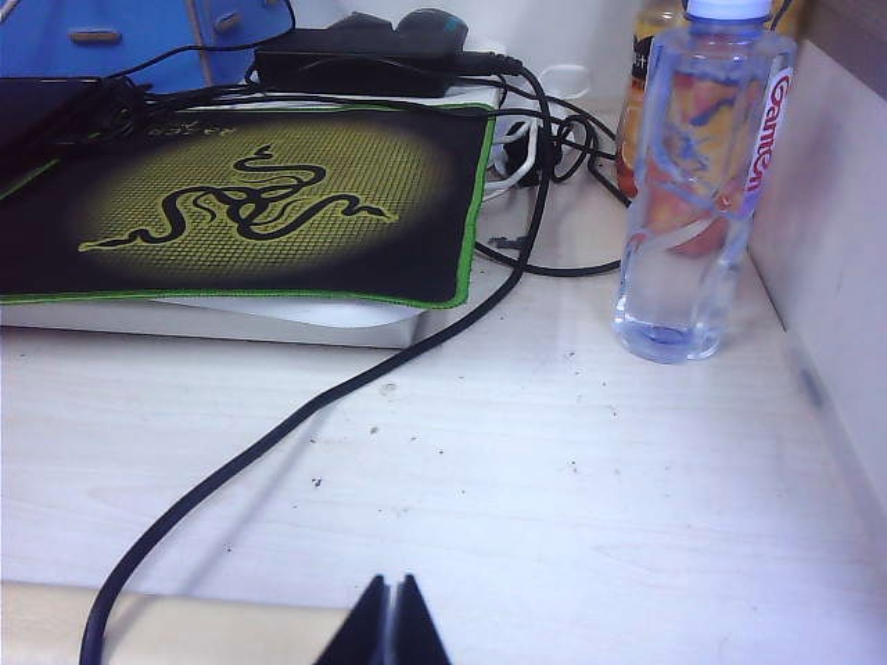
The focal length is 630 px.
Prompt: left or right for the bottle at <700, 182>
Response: right

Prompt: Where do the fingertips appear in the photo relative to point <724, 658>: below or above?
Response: above

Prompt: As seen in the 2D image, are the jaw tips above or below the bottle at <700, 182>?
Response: below

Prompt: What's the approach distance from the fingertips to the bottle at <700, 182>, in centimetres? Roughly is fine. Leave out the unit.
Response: 21

